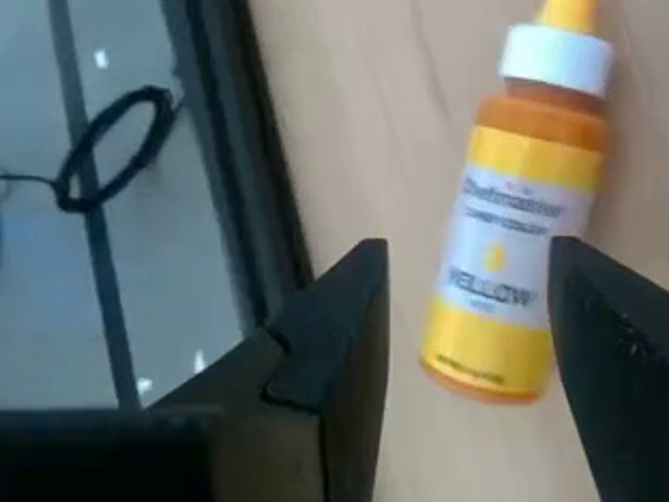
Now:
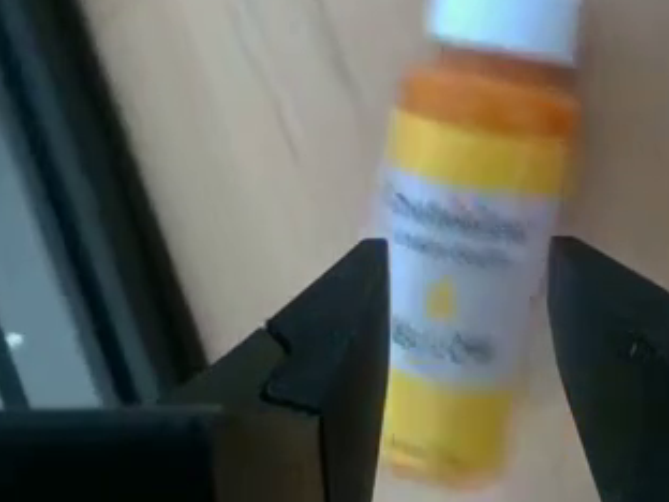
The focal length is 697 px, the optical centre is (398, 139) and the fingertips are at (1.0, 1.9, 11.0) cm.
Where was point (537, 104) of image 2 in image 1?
[576, 123]
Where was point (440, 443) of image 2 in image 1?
[488, 366]
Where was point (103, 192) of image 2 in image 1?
[268, 205]
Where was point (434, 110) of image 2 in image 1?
[500, 124]
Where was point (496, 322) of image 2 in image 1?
[537, 279]
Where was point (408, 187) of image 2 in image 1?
[478, 176]
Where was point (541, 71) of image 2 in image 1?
[580, 101]
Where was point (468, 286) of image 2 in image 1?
[516, 248]
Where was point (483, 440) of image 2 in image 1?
[525, 366]
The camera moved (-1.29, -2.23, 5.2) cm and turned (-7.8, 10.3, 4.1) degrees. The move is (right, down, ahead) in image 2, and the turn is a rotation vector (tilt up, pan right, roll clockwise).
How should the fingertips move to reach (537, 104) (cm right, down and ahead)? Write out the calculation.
In image 1: (576, 123)
Lens distortion: small
Corrected for the turn = (576, 123) rotated by (7.8, -10.3, -4.1) degrees = (444, 21)
Disparity in x = 444 - 537 = -93 px
Pixels from centre = 444 - 398 = 46 px
Depth = (focal length * move right - pixels from centre * move ahead) / disparity = (697 * (-1.29) - 46 * 5.2) / (-93) = (-899.13 - 239.2) / (-93) = -1138.33 / (-93) = 12.2 cm
Right of the camera = (x - centre x) * depth / focal length = (537 - 398) * 12.2 / 697 = 2.4 cm
Down from the camera = (y - centre y) * depth / focal length = (104 - 139) * 12.2 / 697 = -0.6 cm
From the fingertips = (right, down, depth) - fingertips = (2.4, -0.6, 12.2) - (1.0, 1.9, 11.0) = (1.4, -2.5, 1.2) cm
Between the fingers? no
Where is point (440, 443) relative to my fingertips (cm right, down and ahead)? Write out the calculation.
In image 1: (488, 366)
Lens distortion: small
Corrected for the turn = (488, 366) rotated by (7.8, -10.3, -4.1) degrees = (373, 261)
Disparity in y = 261 - 443 = -182 px
Pixels from centre = 261 - 139 = 122 px
Depth = (focal length * move down - pixels from centre * move ahead) / disparity = (697 * (-2.23) - 122 * 5.2) / (-182) = (-1554.31 - 634.4) / (-182) = -2188.71 / (-182) = 12.0 cm
Right of the camera = (x - centre x) * depth / focal length = (440 - 398) * 12.0 / 697 = 0.7 cm
Down from the camera = (y - centre y) * depth / focal length = (443 - 139) * 12.0 / 697 = 5.2 cm
From the fingertips = (right, down, depth) - fingertips = (0.7, 5.2, 12.0) - (1.0, 1.9, 11.0) = (-0.3, 3.3, 1.0) cm
Between the fingers? no
